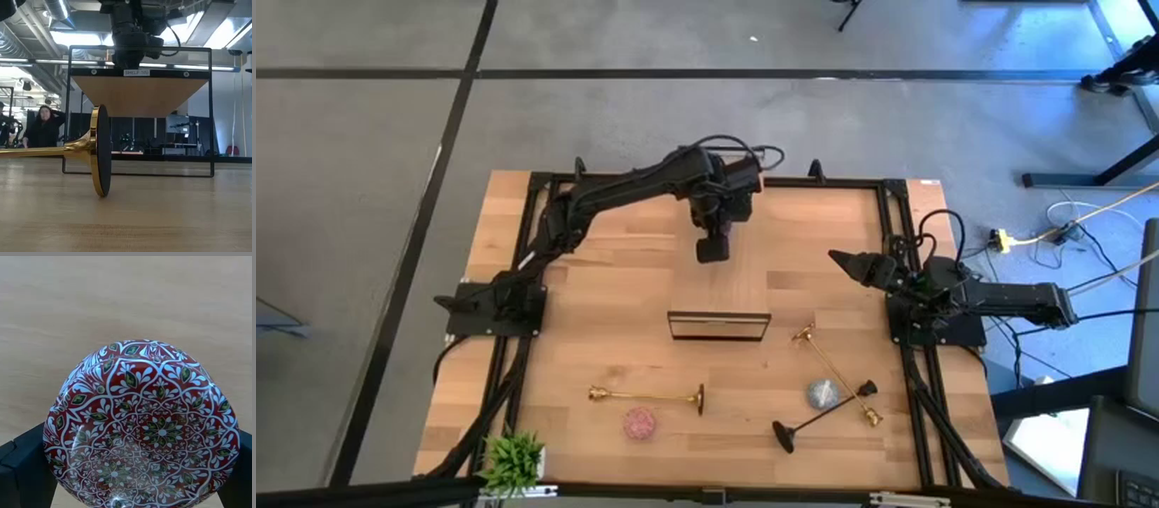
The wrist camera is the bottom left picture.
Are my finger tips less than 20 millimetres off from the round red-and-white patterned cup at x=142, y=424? No.
